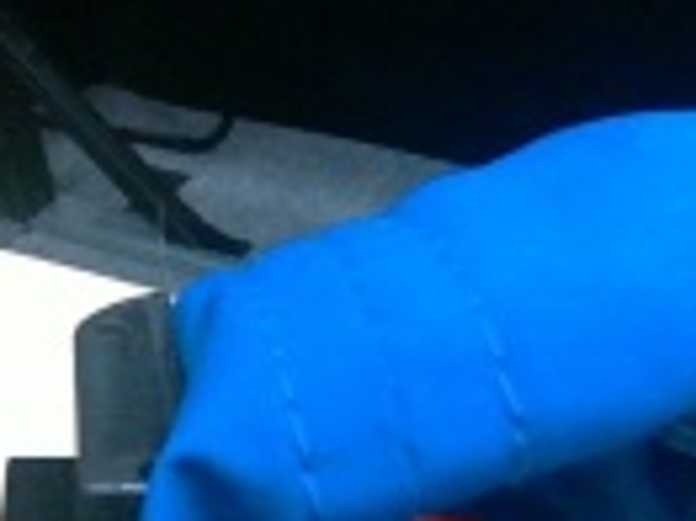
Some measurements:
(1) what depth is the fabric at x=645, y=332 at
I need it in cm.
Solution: ~8.1 centimetres
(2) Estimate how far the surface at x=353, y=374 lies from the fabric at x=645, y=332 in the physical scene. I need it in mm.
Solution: ~19 millimetres
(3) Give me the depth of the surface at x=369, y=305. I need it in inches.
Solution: ~3.3 inches
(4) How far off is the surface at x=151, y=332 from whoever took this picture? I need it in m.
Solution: ~0.103 metres
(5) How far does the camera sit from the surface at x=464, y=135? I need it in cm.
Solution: ~160.7 centimetres
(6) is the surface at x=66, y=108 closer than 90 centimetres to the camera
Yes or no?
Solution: no
